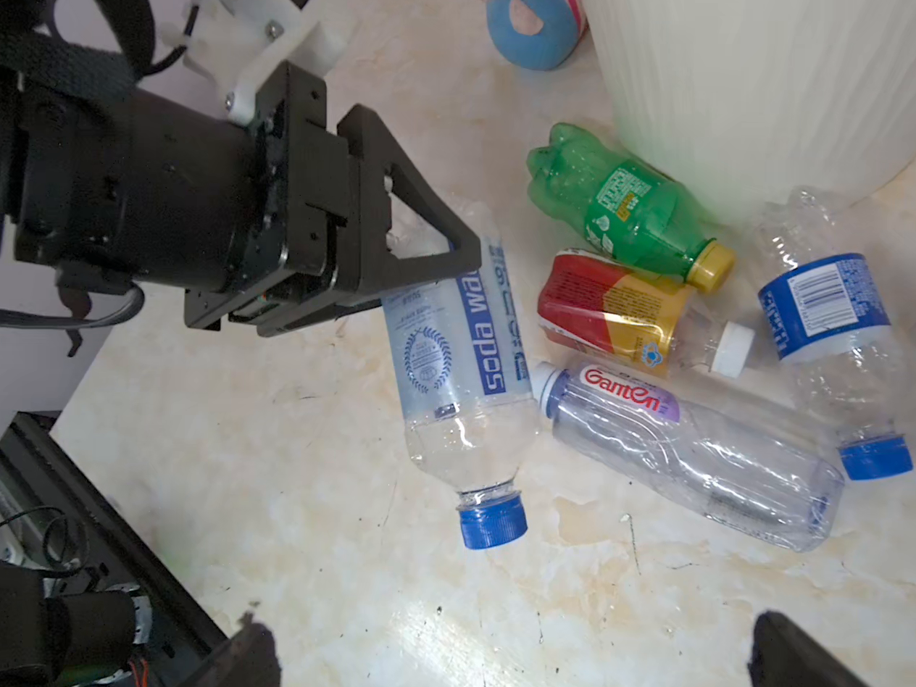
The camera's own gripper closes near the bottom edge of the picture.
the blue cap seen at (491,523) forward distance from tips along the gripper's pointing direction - 10.7 cm.
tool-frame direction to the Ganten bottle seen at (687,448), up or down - Down.
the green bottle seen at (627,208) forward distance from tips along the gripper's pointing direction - 26.2 cm.
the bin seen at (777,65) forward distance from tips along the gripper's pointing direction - 18.5 cm.
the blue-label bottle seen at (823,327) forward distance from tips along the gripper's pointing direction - 18.1 cm.
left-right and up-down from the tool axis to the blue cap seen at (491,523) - 0.7 cm left, 7.4 cm down.
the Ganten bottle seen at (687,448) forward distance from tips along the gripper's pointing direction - 16.1 cm.
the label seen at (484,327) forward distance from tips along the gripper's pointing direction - 14.9 cm.
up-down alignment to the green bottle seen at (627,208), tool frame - 3.0 cm up.
